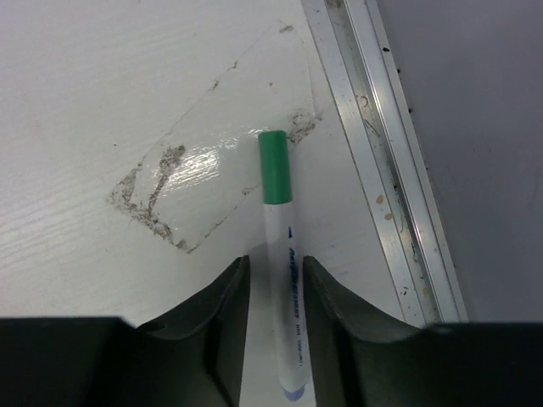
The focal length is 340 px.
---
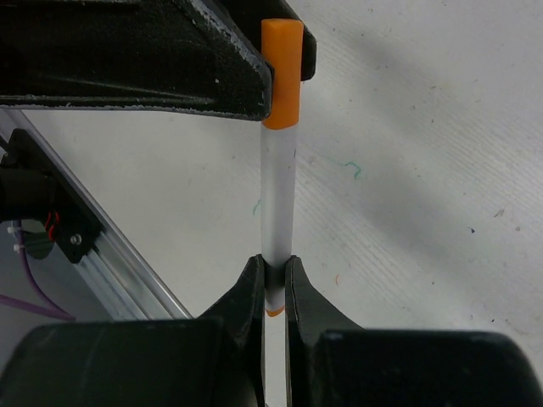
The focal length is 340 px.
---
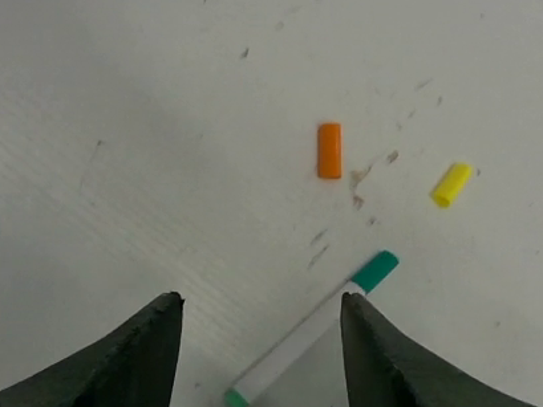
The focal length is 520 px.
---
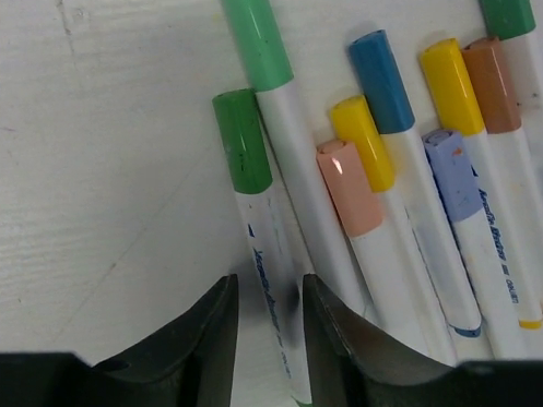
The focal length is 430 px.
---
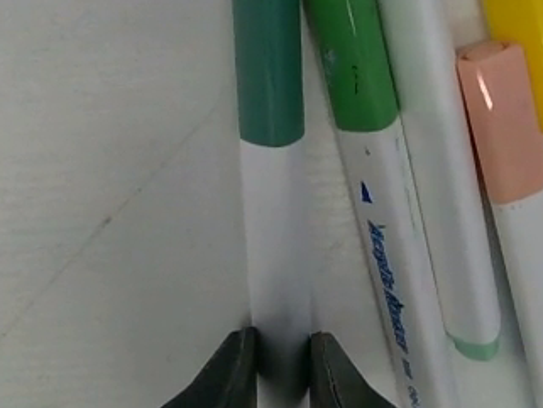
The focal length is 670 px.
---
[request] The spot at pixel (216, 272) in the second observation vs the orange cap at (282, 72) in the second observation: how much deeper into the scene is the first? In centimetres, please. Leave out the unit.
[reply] 24.4
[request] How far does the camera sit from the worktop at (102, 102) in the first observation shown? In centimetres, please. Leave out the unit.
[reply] 14.2
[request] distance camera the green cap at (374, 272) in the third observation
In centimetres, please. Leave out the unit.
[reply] 29.4
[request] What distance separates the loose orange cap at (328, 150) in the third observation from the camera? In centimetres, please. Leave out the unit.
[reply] 28.6
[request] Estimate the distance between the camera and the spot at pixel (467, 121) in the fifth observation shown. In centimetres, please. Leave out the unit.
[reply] 13.4
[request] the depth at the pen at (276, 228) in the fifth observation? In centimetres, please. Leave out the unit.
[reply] 13.4
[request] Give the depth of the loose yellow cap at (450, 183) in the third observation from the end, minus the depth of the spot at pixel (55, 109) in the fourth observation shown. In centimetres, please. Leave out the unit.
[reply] 19.4
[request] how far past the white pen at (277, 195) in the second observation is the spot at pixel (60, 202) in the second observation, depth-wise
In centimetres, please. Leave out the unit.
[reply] 29.8
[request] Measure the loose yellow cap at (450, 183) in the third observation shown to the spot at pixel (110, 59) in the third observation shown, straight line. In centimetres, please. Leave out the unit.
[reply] 20.8
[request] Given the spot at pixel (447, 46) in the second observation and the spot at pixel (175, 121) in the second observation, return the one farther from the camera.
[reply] spot at pixel (175, 121) in the second observation
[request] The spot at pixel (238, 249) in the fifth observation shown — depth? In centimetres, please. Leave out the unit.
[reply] 14.5
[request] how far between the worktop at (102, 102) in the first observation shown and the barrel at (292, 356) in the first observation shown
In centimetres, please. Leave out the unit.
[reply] 14.1
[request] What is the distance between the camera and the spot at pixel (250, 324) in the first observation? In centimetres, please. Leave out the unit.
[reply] 15.9
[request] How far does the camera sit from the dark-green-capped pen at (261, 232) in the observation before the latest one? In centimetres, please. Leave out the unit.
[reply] 13.8
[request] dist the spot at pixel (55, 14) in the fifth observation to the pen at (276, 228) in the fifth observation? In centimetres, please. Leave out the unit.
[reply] 5.8
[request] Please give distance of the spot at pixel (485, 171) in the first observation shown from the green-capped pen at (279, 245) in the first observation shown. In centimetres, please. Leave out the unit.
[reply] 9.1
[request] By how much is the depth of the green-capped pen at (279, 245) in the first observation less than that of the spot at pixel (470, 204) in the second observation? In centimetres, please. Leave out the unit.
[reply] 9.3
